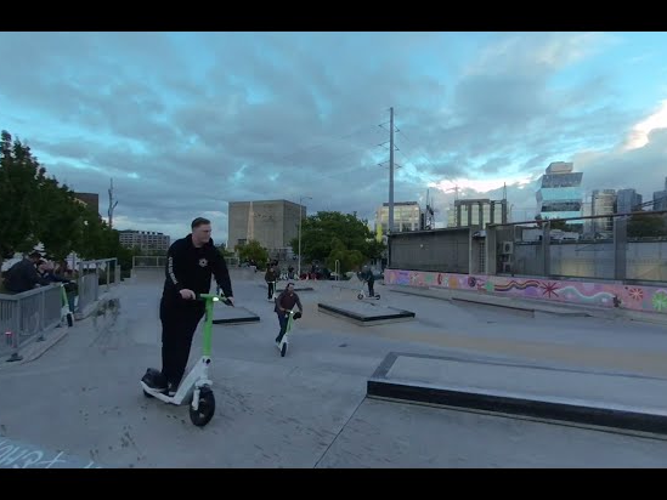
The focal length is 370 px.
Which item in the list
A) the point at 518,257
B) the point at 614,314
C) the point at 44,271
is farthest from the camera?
the point at 518,257

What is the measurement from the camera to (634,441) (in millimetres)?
3159

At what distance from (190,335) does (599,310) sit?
14.0 m

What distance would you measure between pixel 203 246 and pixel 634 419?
14.8 feet

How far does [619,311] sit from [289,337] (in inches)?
445

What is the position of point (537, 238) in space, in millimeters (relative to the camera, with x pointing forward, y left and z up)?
(15320, -8702, 488)

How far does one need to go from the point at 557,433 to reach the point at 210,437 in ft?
10.3

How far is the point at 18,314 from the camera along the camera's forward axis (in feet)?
19.8

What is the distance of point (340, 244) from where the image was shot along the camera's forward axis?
52.2m

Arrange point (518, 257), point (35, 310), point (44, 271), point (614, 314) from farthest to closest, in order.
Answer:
point (518, 257) > point (614, 314) > point (44, 271) > point (35, 310)

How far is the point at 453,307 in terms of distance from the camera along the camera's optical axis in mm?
14427

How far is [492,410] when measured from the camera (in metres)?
3.75

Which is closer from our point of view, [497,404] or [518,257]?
[497,404]

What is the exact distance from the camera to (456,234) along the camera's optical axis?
19308 mm

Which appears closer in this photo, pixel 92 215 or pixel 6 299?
pixel 6 299

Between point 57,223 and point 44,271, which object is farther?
point 57,223

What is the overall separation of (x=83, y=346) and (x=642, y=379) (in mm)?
8841

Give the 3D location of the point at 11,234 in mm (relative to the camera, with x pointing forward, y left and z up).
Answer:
(13489, 11189, 528)

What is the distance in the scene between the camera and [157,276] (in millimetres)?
26374

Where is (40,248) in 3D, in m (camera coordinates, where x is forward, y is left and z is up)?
(23.17, 17.54, 0.11)

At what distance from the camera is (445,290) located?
19259 millimetres

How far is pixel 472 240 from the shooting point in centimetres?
1833

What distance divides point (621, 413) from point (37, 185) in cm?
1798
